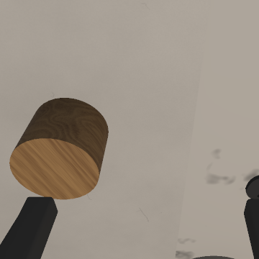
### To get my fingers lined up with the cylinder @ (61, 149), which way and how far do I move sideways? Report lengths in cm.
I'd say 4.9 centimetres left.

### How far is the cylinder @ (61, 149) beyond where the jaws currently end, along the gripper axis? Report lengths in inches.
2.0 inches along the approach axis.

